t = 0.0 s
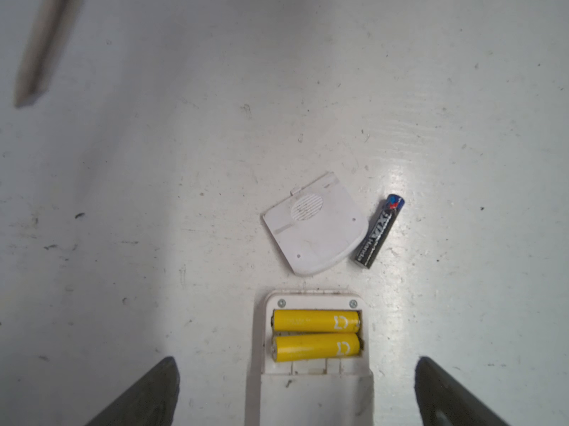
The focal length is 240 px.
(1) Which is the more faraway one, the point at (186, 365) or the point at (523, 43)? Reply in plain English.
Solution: the point at (523, 43)
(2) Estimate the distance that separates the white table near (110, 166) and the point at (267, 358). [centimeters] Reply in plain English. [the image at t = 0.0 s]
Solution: ~13.1 cm
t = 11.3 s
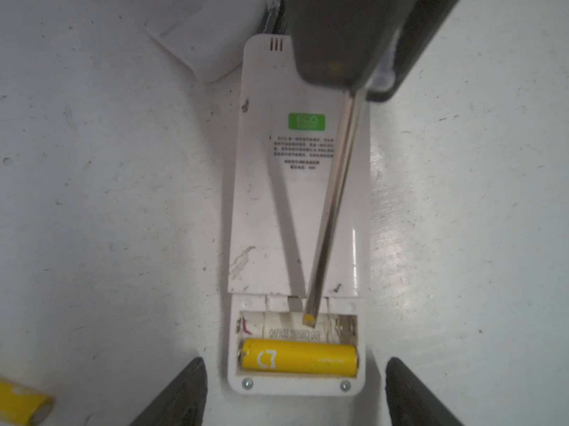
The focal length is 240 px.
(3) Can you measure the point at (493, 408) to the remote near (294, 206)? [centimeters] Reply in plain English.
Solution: My estimate is 11.6 cm.
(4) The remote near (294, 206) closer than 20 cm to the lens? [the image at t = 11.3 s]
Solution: yep
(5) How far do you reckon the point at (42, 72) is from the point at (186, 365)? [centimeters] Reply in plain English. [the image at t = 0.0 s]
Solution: Straight line: 17.7 cm.
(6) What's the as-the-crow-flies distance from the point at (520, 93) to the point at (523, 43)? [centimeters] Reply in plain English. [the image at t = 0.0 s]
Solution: They're about 3.4 cm apart.
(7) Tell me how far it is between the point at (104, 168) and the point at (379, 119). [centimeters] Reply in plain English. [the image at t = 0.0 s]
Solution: Approximately 16.4 cm.
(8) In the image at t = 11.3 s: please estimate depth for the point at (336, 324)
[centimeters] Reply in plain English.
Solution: The point at (336, 324) sits about 9.3 cm away.
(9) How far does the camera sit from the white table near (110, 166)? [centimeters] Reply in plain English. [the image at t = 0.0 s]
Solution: Roughly 14.0 cm from the viewpoint.
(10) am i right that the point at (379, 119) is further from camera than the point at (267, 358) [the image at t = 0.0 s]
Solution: yep
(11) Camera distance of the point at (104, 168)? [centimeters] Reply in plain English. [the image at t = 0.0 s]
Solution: It's 14.0 cm away.
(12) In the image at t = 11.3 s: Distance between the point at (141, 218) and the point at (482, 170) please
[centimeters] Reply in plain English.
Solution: Around 16.0 cm.
